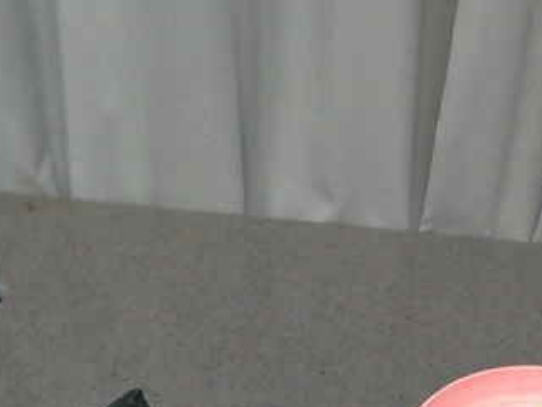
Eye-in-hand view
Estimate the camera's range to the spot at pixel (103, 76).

Depth: 756 millimeters.

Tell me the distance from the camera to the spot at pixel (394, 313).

I'd estimate 606 millimeters.

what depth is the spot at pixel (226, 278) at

It's roughly 666 millimeters from the lens.

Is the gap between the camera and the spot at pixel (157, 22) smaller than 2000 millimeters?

yep

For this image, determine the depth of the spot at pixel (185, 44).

Around 719 millimeters.

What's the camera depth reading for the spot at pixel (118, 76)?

Its depth is about 752 millimeters.

